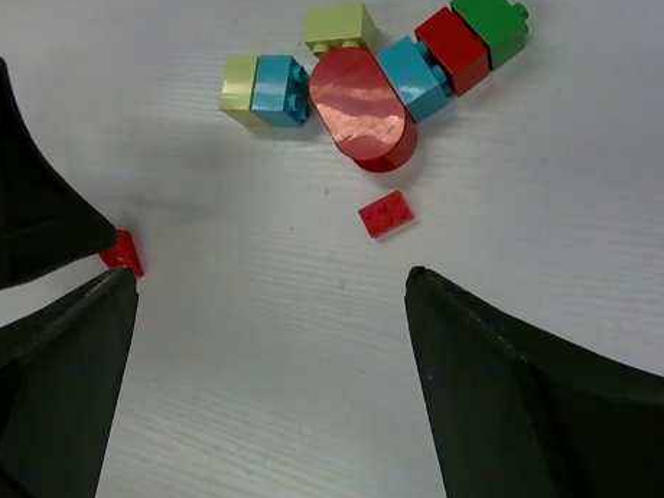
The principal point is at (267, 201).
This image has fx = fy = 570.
With axes x forward, y left, z up, give the vector in centimetres that goes from the camera to the red half-round.
Answer:
[28.0, -4.9, 4.0]
